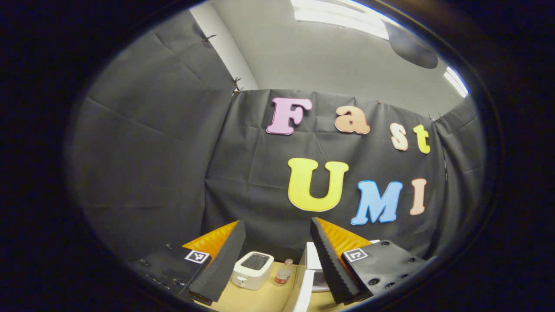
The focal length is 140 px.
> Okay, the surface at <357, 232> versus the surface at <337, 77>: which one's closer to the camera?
the surface at <357, 232>
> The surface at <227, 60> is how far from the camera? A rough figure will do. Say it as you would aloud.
one hundred thirty-three centimetres
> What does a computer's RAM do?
RAM temporarily holds the data and programs a computer is using so it can get to them quickly.
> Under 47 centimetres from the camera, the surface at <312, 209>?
no
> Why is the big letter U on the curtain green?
It's actually yellow.
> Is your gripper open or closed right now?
My gripper is open, with a gap between its two fingers.
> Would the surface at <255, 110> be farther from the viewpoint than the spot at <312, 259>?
yes
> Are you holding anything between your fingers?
No, nothing is gripped between my fingers.
